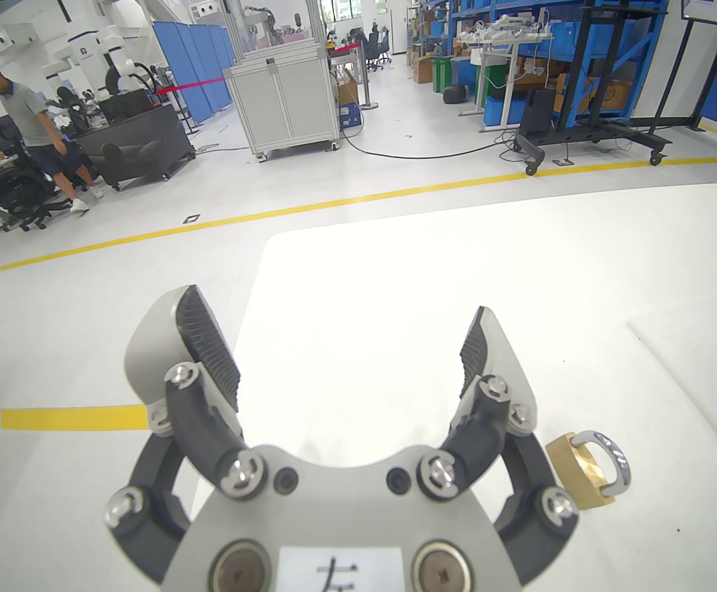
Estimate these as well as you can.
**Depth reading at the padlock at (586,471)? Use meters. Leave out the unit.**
0.16

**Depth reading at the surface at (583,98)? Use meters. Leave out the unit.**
2.09

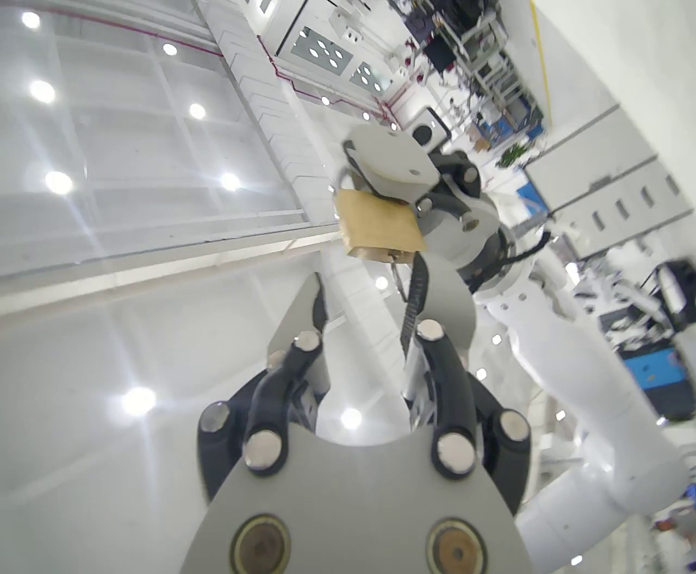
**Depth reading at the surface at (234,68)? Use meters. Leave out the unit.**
4.31

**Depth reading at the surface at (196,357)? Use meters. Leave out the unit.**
2.78

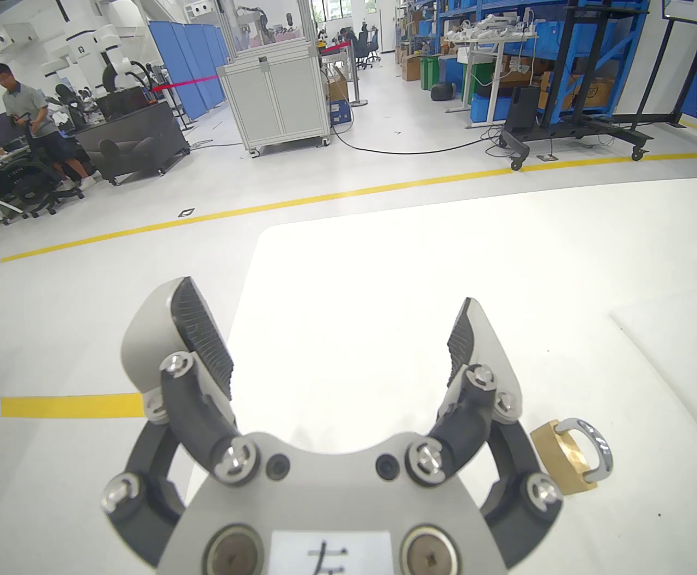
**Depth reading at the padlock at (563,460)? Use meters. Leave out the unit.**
0.16

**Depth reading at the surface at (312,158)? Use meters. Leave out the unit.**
2.59

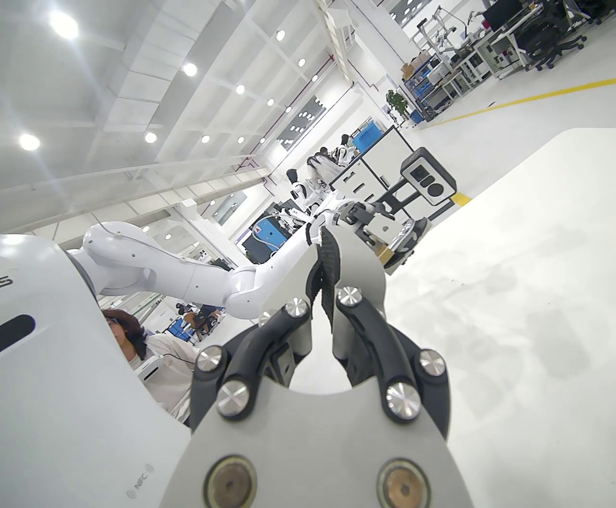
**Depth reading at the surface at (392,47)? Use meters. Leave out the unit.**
4.27

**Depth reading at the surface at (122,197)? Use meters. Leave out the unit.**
4.08

